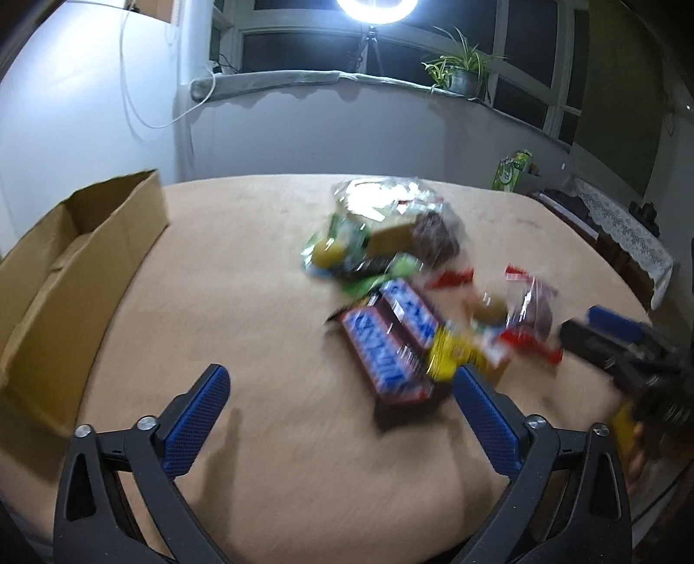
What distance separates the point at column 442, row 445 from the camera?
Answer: 0.115 m
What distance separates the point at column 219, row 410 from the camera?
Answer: 0.093 m
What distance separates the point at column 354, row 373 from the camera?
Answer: 0.146 m
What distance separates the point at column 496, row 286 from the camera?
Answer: 0.218 m
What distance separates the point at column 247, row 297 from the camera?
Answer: 0.182 m
